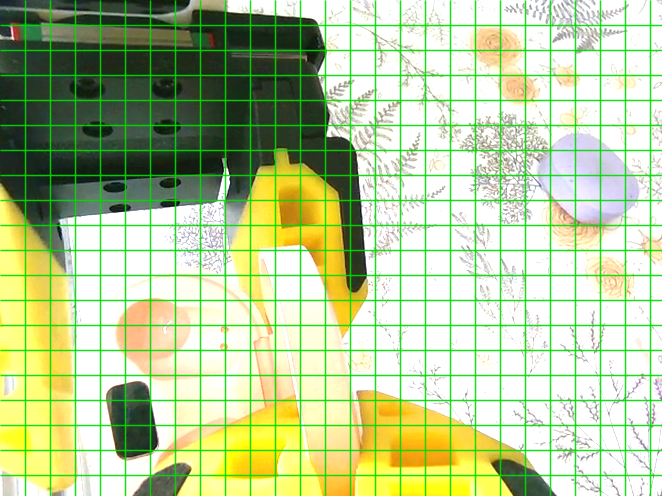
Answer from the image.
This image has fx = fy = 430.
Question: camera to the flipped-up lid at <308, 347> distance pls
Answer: About 2.5 inches.

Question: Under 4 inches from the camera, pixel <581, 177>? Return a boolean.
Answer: false

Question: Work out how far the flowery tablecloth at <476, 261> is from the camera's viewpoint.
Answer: Around 10.4 inches.

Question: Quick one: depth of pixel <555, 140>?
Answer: About 11.6 inches from the camera.

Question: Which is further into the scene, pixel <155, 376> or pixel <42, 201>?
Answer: Pixel <42, 201>, I'd say.

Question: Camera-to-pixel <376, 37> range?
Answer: It's roughly 12.8 inches from the lens.

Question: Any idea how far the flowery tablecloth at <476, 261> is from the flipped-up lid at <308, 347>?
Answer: Around 8.8 inches, point to point.

